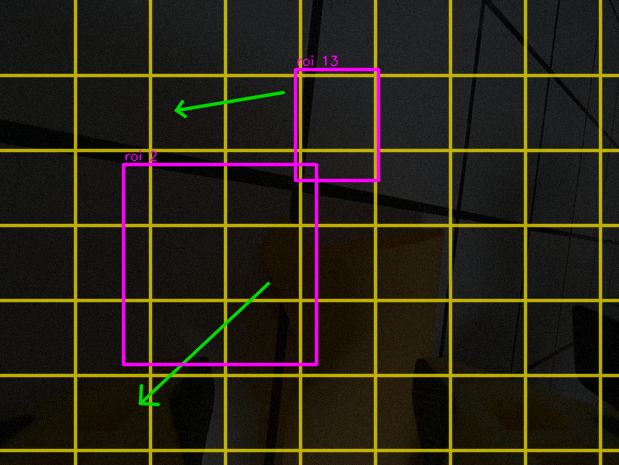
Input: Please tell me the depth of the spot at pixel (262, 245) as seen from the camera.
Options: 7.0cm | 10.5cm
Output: 10.5cm
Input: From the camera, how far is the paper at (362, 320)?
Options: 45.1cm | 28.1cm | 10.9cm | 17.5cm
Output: 10.9cm
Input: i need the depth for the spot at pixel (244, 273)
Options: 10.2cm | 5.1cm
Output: 10.2cm
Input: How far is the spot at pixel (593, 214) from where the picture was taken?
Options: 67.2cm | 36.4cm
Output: 36.4cm
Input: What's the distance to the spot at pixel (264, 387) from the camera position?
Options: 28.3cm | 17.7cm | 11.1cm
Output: 11.1cm
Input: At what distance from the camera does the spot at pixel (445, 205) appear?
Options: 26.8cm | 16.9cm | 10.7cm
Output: 16.9cm
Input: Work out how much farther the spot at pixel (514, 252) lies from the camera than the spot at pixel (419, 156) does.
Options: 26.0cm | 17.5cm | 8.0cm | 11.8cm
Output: 8.0cm
